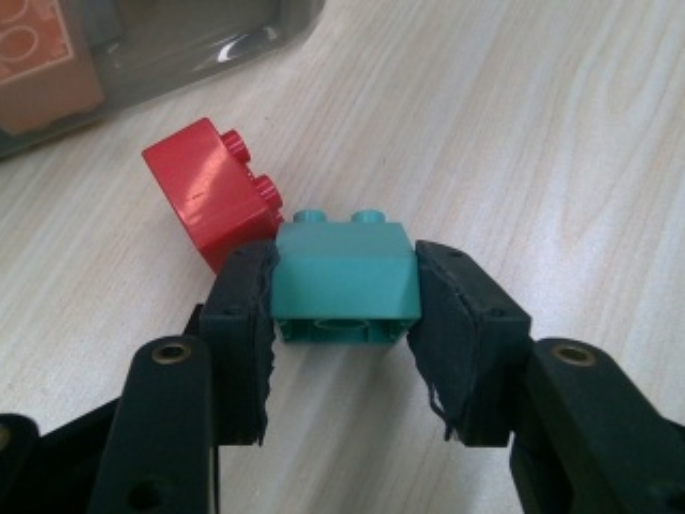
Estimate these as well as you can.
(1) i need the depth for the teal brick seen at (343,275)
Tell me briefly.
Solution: Close to 3.5 inches.
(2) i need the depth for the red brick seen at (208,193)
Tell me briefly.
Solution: Close to 4.1 inches.
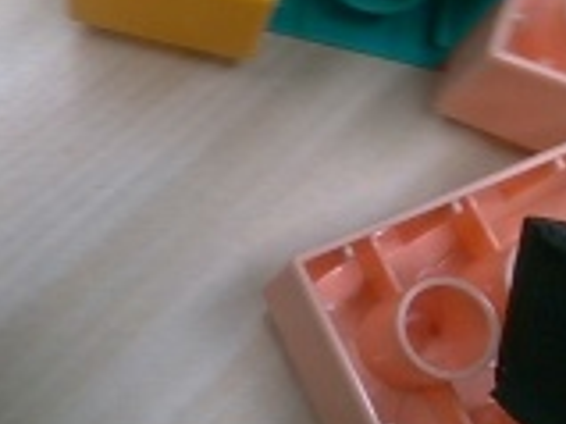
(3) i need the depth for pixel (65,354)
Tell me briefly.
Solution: Close to 4.5 inches.
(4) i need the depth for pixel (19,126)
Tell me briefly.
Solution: Close to 4.9 inches.
